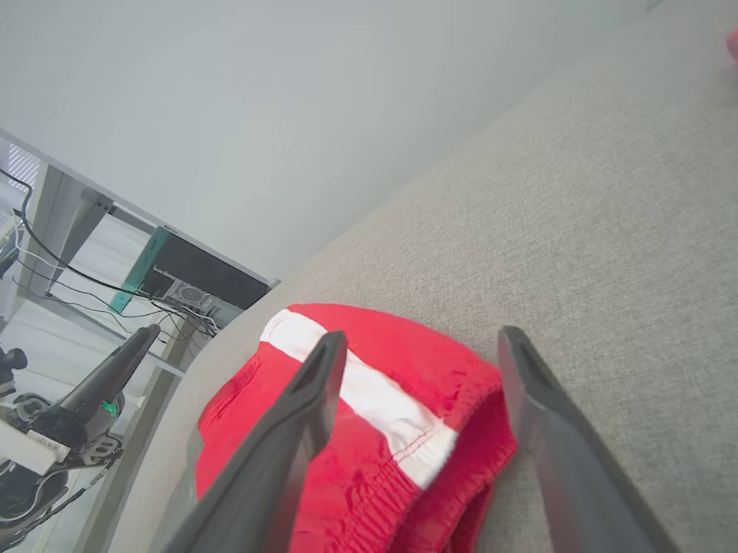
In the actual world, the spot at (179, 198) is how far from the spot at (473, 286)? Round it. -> approximately 73 centimeters
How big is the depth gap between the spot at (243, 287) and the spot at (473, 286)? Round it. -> approximately 125 centimeters
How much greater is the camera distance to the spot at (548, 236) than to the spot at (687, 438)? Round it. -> approximately 9 centimeters
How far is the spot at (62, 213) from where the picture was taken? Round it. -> approximately 98 centimeters
